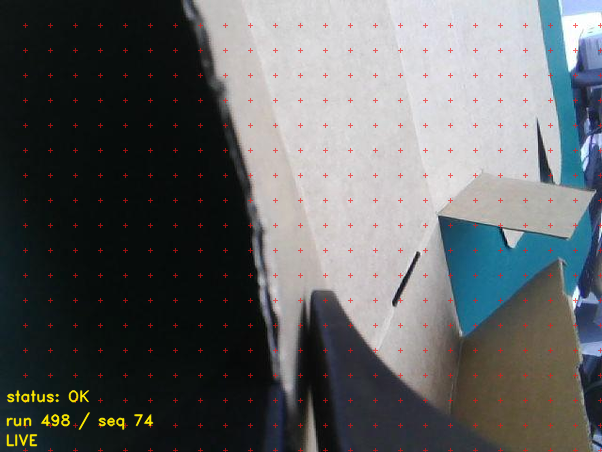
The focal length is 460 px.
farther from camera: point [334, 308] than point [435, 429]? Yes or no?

Yes

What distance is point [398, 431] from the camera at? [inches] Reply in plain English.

The camera is 2.4 inches from point [398, 431].

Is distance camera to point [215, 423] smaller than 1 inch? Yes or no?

No

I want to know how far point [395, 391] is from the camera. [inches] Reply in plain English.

Somewhere near 2.9 inches.

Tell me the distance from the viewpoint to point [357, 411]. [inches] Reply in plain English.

Somewhere near 2.6 inches.

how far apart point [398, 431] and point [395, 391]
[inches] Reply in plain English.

roughly 0.5 inches

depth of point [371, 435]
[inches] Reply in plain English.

2.4 inches, roughly.

